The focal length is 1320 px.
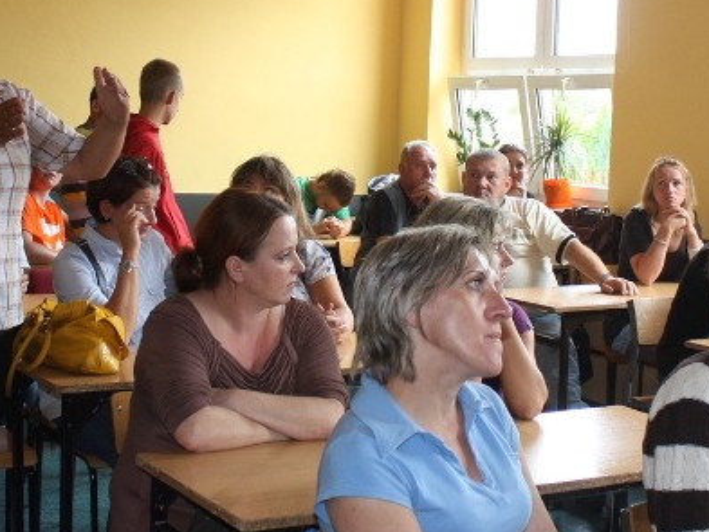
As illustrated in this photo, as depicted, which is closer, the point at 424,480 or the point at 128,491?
the point at 424,480

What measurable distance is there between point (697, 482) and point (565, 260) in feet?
12.1

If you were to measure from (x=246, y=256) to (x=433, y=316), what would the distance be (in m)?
0.92

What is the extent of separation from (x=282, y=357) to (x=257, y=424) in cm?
26

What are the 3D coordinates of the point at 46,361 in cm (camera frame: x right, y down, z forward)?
(-80, 25, 344)

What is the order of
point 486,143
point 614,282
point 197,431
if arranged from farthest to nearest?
1. point 486,143
2. point 614,282
3. point 197,431

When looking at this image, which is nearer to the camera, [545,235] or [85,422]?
[85,422]

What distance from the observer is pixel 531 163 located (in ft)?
26.7

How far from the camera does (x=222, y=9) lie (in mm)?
8466

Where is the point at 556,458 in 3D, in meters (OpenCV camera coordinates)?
(0.42, 0.40, 2.76)

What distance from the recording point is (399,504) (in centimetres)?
190

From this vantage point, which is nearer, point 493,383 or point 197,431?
point 197,431

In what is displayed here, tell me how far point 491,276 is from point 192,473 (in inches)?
30.6

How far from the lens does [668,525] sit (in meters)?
2.17

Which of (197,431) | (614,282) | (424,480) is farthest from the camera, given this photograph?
(614,282)

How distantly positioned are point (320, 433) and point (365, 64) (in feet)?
21.2

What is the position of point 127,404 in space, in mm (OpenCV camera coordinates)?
(-548, 334, 3195)

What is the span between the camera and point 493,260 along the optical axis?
220 centimetres

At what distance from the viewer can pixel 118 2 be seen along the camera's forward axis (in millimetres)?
8133

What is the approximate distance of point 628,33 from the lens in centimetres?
706

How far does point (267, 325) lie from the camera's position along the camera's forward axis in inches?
118

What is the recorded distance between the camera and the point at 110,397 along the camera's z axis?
10.8 ft

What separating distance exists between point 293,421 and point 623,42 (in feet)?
15.9
